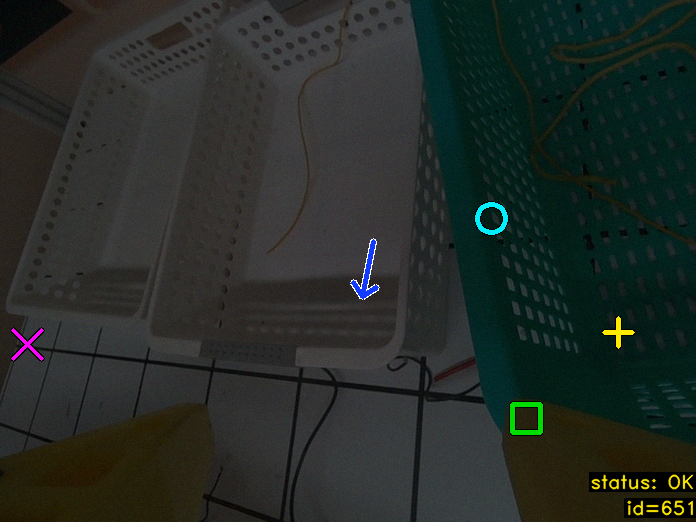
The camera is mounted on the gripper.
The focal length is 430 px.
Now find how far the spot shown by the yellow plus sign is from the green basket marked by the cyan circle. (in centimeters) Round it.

roughly 11 centimeters

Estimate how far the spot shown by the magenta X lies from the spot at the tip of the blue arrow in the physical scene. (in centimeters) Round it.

roughly 53 centimeters

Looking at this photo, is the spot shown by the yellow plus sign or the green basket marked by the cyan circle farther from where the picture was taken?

the spot shown by the yellow plus sign

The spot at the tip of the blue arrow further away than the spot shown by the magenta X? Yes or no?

no

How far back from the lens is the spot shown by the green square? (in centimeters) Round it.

roughly 8 centimeters

